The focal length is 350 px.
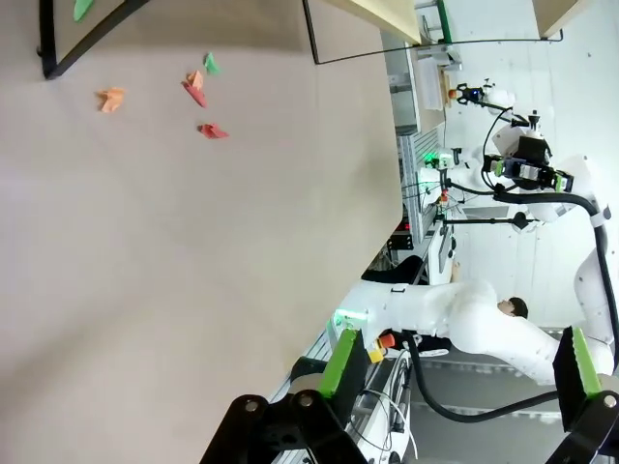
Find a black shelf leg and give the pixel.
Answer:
(86,44)

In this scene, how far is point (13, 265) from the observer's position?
0.180 metres

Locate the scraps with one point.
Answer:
(193,90)

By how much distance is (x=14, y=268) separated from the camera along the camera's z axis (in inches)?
7.09
